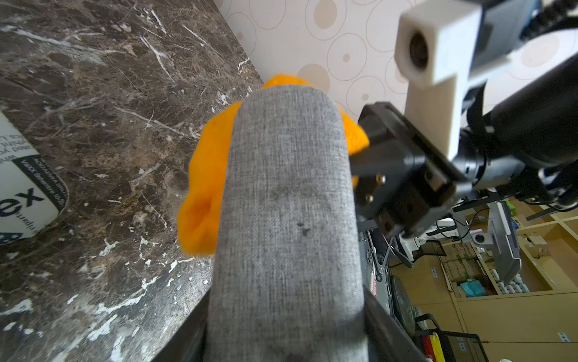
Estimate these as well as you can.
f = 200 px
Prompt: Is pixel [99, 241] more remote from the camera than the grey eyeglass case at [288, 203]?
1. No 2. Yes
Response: 2

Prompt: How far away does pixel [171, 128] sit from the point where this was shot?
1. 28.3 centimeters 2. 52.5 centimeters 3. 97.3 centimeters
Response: 1

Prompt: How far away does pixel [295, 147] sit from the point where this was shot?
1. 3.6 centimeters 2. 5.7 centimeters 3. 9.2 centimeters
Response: 3

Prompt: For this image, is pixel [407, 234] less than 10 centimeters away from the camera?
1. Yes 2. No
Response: 2

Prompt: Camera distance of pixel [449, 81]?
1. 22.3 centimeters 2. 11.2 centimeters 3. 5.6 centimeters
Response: 2

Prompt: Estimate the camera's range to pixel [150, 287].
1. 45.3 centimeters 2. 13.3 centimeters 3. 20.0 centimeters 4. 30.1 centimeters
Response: 3

